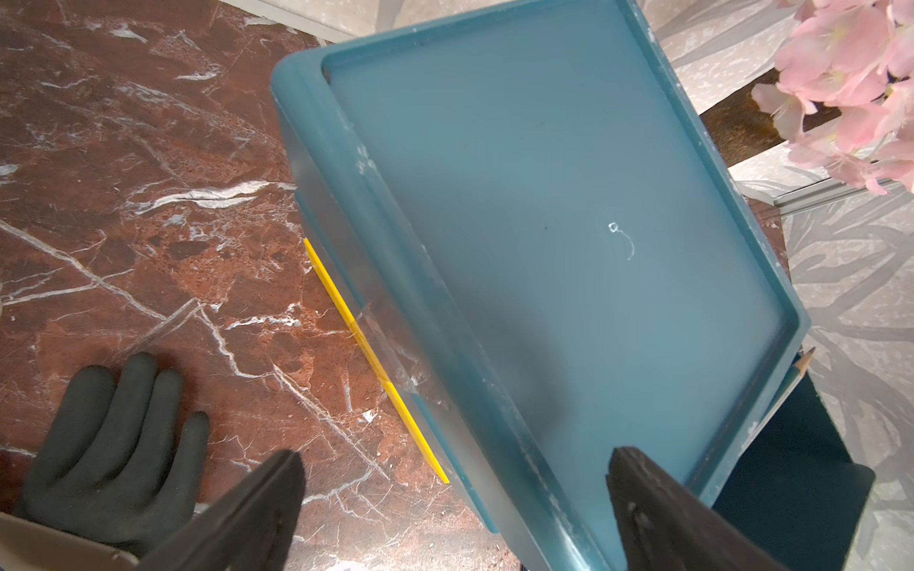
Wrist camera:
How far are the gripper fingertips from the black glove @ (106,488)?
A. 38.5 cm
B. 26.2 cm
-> B. 26.2 cm
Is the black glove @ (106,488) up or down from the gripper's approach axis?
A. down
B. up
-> A. down
